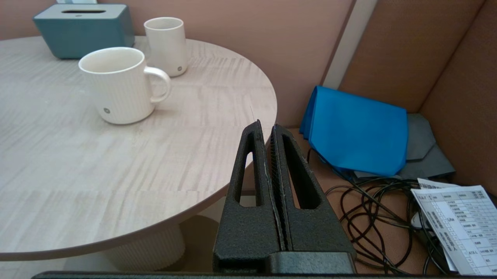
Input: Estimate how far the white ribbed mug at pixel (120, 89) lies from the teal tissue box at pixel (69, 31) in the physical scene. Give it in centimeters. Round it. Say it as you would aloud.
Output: thirty centimetres
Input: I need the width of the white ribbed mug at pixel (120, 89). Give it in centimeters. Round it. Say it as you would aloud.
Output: eleven centimetres
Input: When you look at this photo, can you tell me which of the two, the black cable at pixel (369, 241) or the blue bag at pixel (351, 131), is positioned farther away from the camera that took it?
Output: the blue bag
